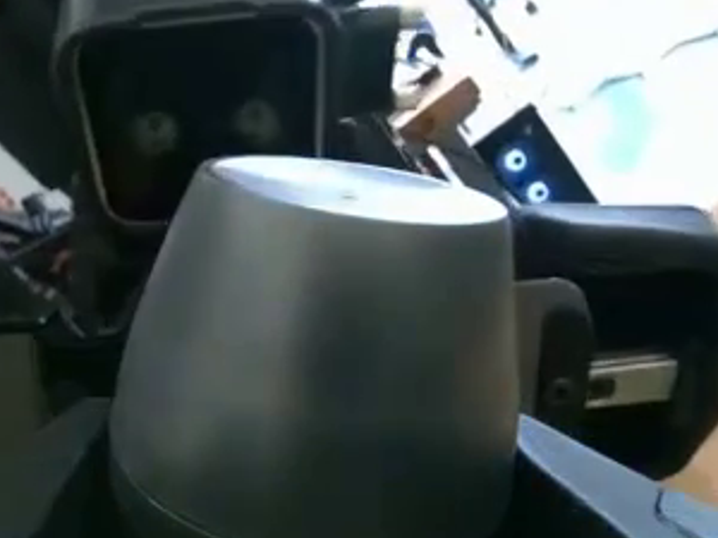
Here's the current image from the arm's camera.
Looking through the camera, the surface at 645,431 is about 17.0 centimetres away.
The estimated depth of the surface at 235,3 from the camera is 12.5 centimetres.
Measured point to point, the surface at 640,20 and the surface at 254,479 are 357.3 centimetres apart.
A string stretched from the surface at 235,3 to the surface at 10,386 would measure 7.3 centimetres.
